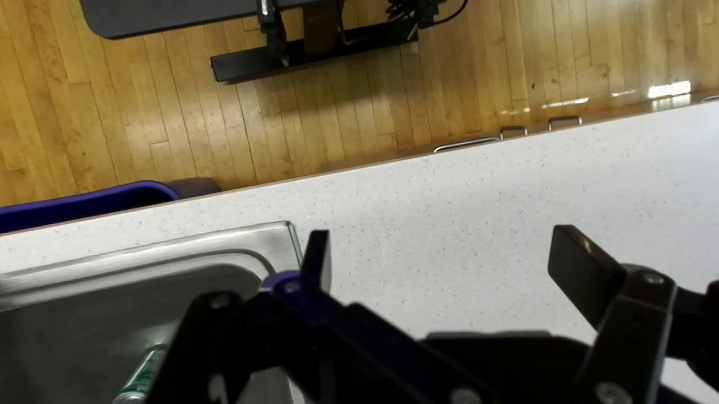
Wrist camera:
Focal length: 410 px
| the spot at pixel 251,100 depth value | 127.2 cm |
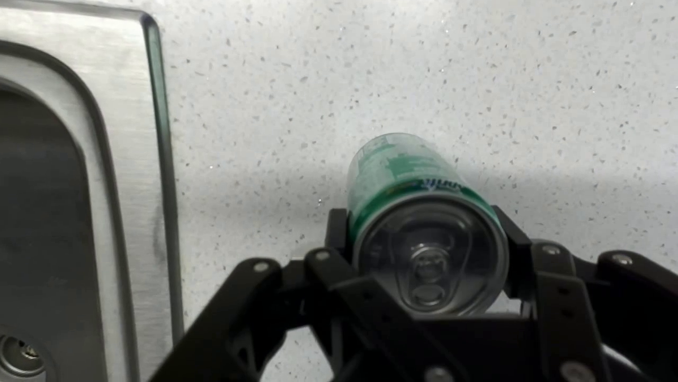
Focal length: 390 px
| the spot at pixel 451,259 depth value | 14.1 cm |
